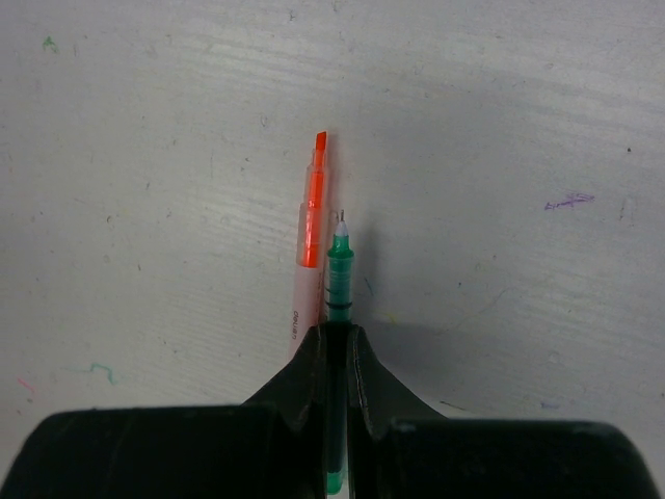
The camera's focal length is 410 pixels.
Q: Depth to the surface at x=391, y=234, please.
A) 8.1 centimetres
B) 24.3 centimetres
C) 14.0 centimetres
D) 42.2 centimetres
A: C
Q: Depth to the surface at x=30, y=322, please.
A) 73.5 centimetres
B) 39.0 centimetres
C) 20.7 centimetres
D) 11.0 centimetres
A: C
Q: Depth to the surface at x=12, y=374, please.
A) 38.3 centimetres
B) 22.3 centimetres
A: B
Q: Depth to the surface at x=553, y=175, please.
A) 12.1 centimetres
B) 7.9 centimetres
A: A
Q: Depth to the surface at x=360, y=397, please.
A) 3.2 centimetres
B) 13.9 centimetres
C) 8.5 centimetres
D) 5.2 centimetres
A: C
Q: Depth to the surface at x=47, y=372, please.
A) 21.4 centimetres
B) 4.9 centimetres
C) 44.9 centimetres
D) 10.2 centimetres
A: A
